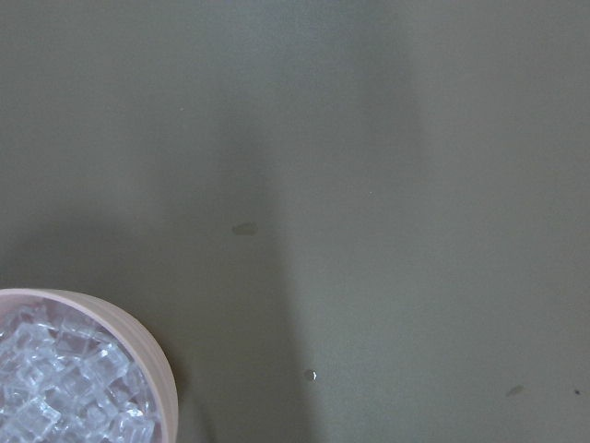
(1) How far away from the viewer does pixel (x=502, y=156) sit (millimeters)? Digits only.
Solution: 349
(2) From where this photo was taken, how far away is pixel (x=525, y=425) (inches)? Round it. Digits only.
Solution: 14
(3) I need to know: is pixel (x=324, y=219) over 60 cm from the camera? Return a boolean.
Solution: false
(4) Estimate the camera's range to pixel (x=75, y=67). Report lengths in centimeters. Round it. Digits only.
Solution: 38
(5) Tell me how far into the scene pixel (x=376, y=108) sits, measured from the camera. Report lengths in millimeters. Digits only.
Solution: 357
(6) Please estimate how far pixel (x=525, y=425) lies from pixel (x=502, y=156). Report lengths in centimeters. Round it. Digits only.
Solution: 22
